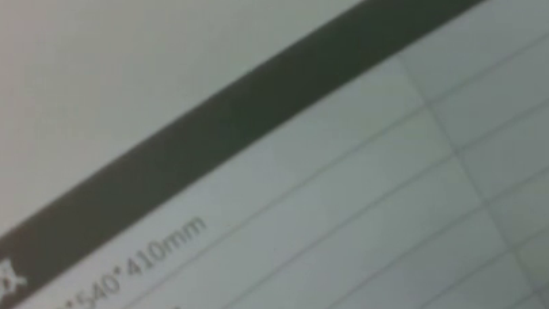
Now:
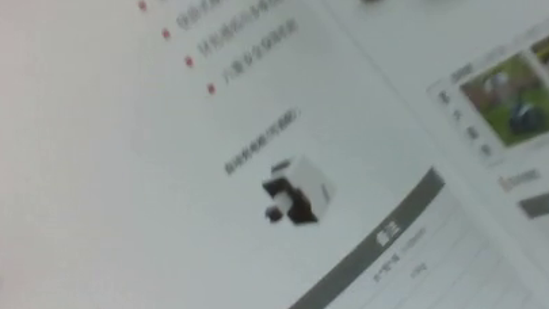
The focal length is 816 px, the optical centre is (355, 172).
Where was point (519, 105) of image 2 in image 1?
out of view
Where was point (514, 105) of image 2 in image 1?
out of view
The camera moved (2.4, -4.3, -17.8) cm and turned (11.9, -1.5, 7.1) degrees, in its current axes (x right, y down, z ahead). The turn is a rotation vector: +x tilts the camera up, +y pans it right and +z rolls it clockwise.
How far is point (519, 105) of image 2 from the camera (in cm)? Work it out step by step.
Match in image 1: out of view, so can't triangulate
Estimated depth ~ 30.1 cm
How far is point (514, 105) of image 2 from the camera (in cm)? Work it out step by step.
Match in image 1: out of view, so can't triangulate
Estimated depth ~ 30.1 cm
